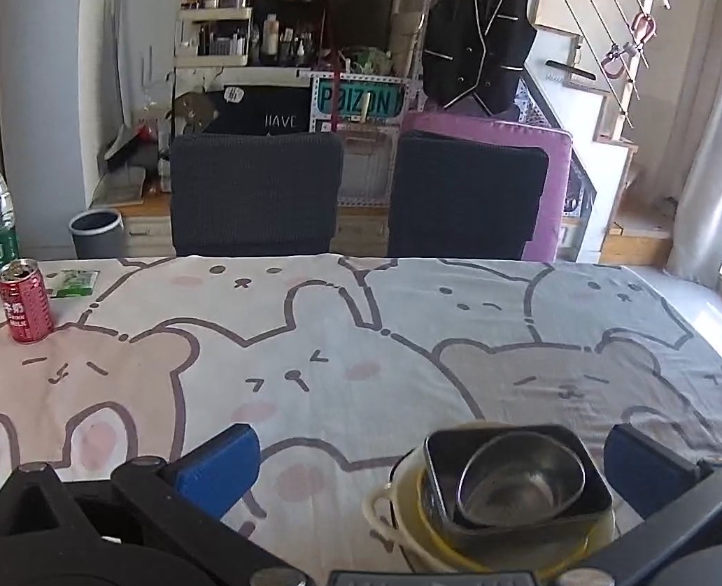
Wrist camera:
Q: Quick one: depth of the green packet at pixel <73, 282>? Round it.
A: Approx. 0.71 m.
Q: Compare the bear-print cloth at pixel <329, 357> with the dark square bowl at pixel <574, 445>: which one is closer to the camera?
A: The dark square bowl.
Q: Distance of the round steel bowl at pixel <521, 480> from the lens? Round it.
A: Approx. 0.37 m.
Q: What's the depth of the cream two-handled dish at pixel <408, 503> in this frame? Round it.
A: Approx. 0.37 m.
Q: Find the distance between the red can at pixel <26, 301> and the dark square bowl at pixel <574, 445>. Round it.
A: Approx. 0.63 m.
